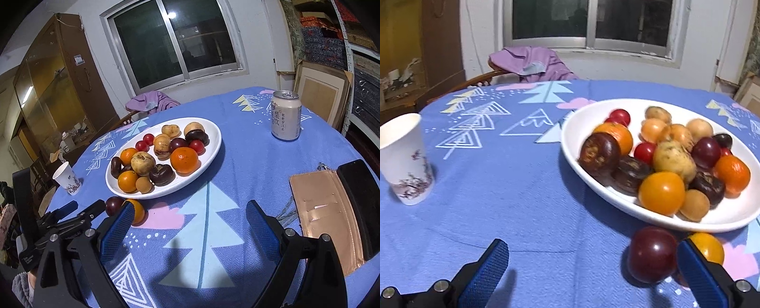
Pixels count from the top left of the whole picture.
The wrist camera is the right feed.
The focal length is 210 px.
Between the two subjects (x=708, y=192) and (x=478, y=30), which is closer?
(x=708, y=192)

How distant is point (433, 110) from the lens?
0.402 m

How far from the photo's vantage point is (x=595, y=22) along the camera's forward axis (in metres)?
1.168

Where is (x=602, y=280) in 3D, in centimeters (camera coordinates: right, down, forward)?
(2.2, 8.9, 13.1)

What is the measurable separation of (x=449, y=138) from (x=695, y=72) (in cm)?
145.6

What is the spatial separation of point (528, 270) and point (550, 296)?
0.088ft

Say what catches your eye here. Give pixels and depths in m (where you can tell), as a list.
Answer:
- blue patterned cloth [526, 180]: 0.222 m
- purple garment [533, 64]: 0.945 m
- dark plum [651, 254]: 0.114 m
- paper cup [401, 159]
- plate [749, 211]

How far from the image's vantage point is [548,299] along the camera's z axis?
0.392ft

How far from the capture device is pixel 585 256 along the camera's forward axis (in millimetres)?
148

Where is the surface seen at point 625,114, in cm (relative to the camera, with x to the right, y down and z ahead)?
(7.5, -5.6, 28.4)

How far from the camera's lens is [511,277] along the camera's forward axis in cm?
13.3

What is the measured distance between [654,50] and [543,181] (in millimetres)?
1396

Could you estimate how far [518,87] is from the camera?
0.469 metres

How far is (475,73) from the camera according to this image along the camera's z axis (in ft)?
4.033

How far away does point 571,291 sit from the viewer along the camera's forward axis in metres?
0.125

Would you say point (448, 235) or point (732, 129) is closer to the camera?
point (448, 235)

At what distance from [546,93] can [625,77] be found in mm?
993
